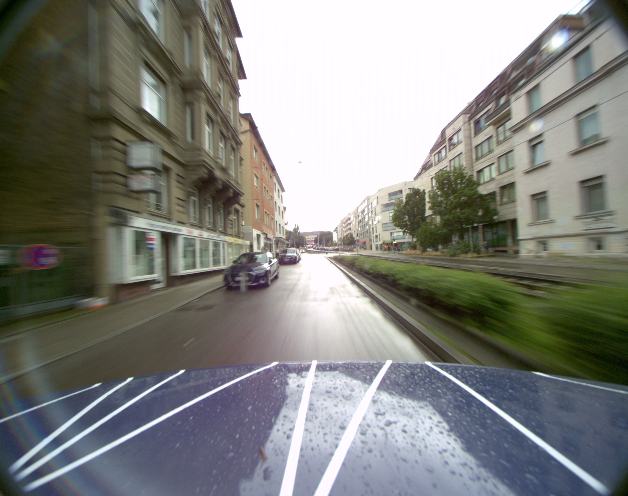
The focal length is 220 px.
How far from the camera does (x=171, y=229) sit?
829cm

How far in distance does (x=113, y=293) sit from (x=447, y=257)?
95.4 ft

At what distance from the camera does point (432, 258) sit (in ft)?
94.3

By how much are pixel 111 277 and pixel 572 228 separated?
80.3 feet

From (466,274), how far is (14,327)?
17.5 m

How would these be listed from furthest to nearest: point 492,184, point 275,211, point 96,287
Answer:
point 275,211
point 492,184
point 96,287

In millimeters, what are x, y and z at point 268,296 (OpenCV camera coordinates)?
(-1642, 1637, 7800)

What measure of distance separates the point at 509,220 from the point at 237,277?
26892mm

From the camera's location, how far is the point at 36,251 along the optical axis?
629cm

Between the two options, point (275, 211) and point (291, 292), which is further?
point (275, 211)

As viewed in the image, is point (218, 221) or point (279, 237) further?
point (279, 237)

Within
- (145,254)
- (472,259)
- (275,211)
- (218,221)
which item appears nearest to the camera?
(145,254)

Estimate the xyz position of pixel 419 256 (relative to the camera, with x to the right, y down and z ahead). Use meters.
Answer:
(15.35, 0.90, 32.64)

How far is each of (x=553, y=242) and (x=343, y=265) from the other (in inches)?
594

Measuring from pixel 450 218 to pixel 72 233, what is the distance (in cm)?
2838

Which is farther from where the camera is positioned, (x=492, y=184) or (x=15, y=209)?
(x=492, y=184)

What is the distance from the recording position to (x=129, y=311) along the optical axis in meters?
6.14

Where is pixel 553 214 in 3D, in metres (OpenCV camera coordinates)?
(17.02, -2.59, 15.79)

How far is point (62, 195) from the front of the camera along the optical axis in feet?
21.0

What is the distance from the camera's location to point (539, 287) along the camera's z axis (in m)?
8.75

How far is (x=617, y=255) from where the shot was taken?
1248 cm

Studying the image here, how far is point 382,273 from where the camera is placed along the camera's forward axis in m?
7.06

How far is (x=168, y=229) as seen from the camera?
815 cm
